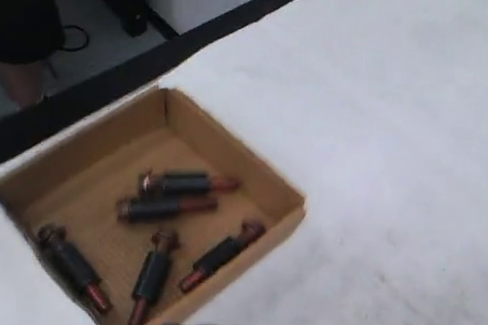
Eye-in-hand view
Measured across, the cardboard box comes to 16 cm.
